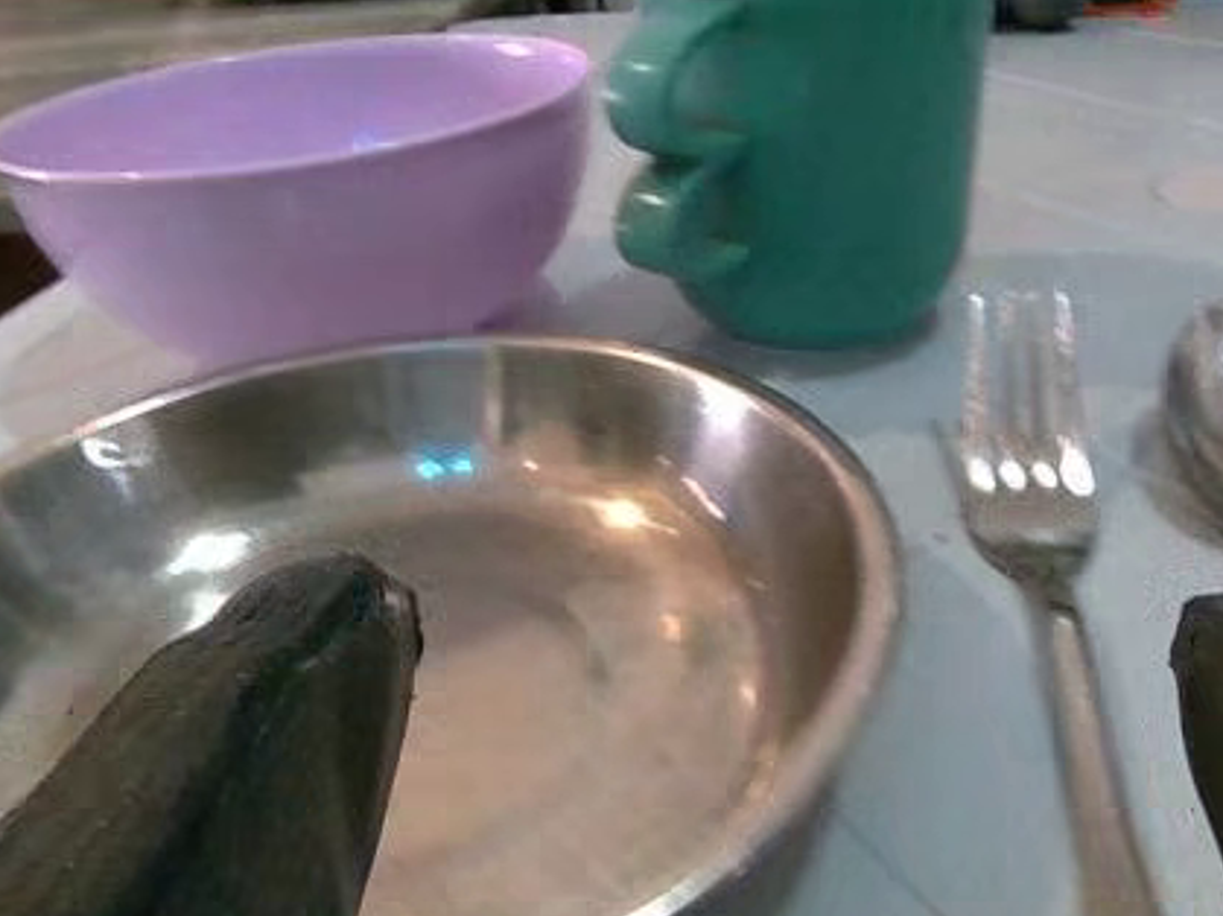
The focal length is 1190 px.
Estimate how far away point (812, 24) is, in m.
0.231
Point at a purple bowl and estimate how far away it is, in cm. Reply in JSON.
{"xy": [307, 196], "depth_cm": 23.0}
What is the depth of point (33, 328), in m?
0.354
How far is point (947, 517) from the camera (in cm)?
22.7
